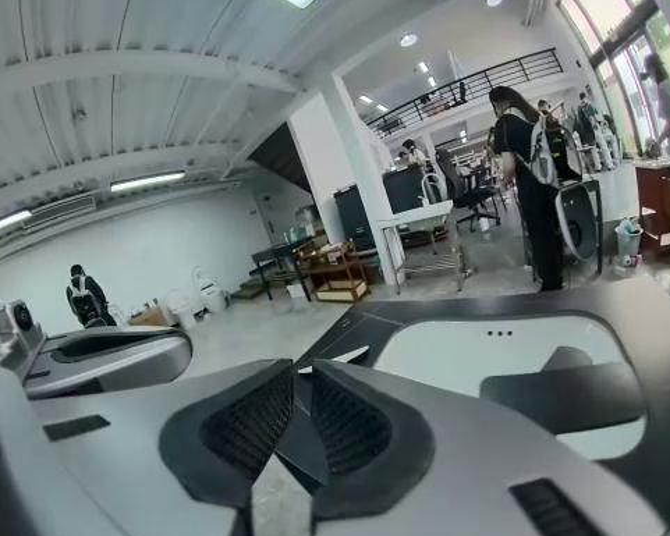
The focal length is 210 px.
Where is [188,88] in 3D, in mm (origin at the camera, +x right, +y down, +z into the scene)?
(-1488, -1926, 1471)

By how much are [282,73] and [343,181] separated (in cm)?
190.2

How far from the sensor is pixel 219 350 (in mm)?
2256

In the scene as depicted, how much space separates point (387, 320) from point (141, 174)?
165.60 inches

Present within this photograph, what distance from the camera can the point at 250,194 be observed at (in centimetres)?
494.5

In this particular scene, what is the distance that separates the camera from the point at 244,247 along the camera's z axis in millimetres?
4787

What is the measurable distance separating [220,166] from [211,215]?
1.199 meters

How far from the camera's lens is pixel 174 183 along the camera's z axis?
345.8 centimetres

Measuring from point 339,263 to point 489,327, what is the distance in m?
2.471

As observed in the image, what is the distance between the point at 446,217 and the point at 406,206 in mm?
777

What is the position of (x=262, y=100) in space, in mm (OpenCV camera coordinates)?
(-935, -2322, 2321)

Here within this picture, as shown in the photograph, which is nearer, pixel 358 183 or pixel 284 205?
pixel 358 183

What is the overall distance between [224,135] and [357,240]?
2.749m

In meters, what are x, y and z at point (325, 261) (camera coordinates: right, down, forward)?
(-0.144, -0.105, 3.179)

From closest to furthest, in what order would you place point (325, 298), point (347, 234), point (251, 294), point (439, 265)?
point (439, 265) < point (325, 298) < point (347, 234) < point (251, 294)

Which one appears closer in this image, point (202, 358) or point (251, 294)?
point (202, 358)

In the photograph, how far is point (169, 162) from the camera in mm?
2605

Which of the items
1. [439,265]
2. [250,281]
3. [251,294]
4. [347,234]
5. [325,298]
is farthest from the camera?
[250,281]

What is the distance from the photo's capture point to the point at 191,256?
12.431ft

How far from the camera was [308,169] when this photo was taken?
2906 mm

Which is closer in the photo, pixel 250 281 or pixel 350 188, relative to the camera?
pixel 350 188

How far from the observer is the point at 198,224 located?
154.49 inches

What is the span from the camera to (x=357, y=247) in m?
3.141
